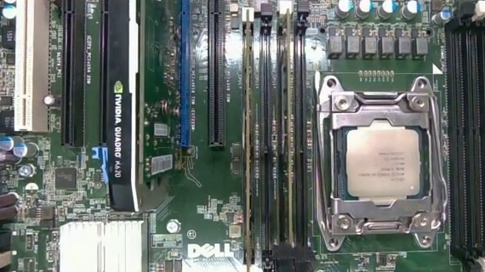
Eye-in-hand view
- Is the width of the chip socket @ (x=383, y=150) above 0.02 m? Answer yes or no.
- Yes.
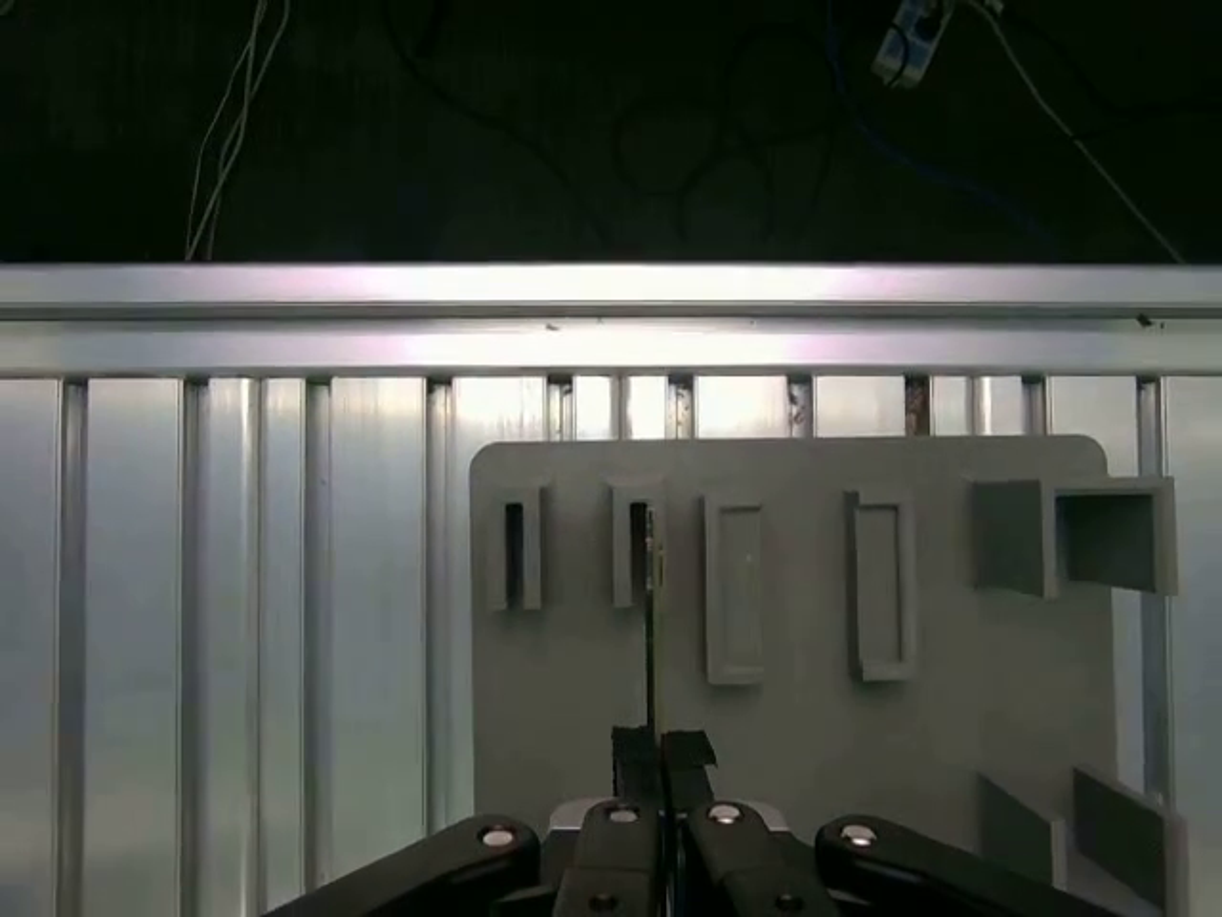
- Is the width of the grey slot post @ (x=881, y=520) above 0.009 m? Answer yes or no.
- Yes.
